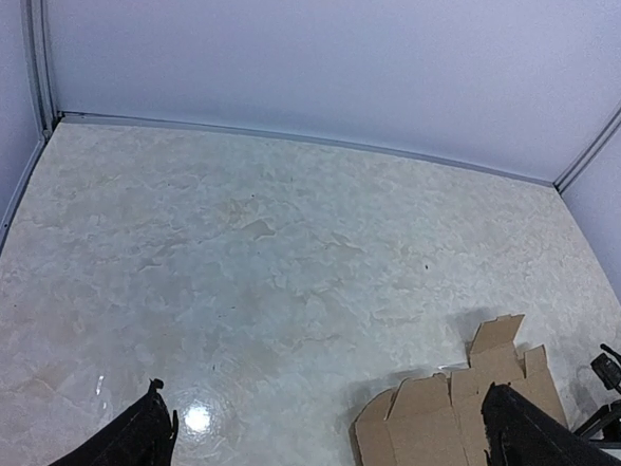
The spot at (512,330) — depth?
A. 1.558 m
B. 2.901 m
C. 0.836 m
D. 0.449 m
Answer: D.
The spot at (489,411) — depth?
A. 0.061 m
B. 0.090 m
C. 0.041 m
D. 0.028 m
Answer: B.
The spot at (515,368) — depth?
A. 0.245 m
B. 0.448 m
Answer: B.
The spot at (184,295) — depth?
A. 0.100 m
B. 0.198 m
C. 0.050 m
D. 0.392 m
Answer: D.
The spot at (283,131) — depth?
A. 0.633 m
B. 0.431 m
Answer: A.
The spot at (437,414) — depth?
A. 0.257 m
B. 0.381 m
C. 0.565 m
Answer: B.
